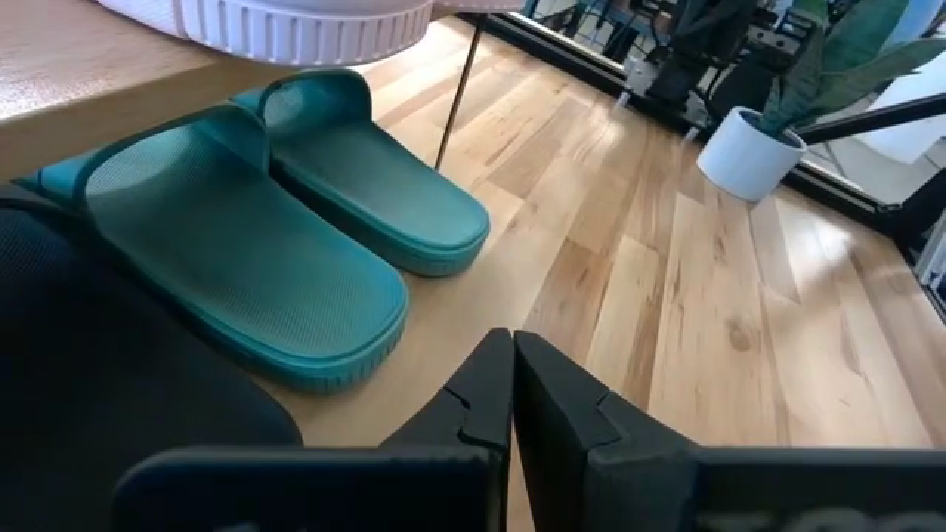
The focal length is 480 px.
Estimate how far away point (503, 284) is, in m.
0.326
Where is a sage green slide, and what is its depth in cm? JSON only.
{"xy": [290, 293], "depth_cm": 24.1}
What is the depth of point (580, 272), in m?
0.364
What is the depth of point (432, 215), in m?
0.318
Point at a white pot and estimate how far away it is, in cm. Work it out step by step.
Position in the image: (747, 160)
Endpoints: (717, 132), (782, 178)
Size in pixels = √((782 - 717)² + (178 - 132)²) = 80 px
Actual size ≈ 9.4 cm
Depth = focal length × actual size / size in pixels = 480 × 9.4 / 80 = 56.4 cm
